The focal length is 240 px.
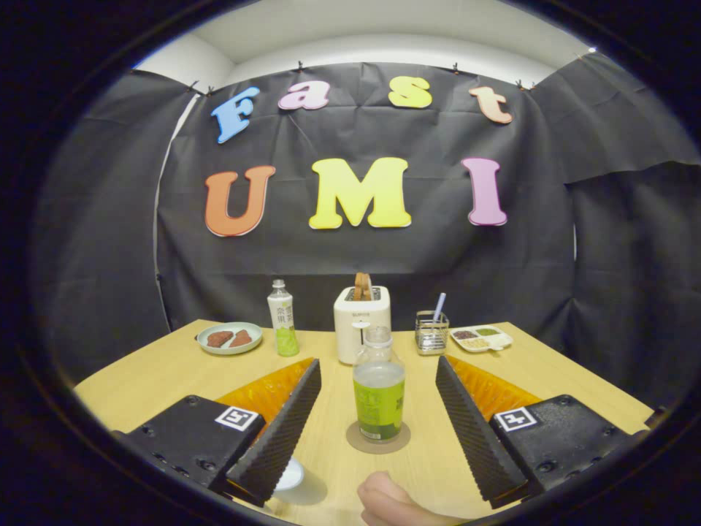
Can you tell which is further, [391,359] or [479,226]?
[479,226]

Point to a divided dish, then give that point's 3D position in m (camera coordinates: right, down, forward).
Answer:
(480, 338), at (0.354, 0.242, 0.547)

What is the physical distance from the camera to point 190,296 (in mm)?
823

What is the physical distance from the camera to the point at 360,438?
0.817ft

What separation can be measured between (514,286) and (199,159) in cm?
146.4

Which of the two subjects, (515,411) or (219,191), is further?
(219,191)

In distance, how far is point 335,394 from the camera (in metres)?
0.379

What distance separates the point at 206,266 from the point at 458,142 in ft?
3.670

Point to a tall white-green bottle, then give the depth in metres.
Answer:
[282, 317], 0.533 metres

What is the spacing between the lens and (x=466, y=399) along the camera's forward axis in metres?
0.079

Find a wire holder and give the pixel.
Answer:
(431, 334)

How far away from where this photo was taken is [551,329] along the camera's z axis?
69.2 cm

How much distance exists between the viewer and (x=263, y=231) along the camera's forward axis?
0.794 meters

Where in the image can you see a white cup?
(290, 477)

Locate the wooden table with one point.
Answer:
[565,379]

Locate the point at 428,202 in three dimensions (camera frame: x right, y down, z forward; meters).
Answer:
(0.262, -0.238, 0.747)

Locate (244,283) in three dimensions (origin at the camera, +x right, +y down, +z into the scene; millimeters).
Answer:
(-393, 85, 806)

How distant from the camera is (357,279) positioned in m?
0.575

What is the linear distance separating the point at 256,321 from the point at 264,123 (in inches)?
36.28

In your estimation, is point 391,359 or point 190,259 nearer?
point 391,359

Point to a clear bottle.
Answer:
[379,390]

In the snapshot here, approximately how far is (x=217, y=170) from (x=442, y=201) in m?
0.902

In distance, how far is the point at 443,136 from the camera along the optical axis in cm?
72.3
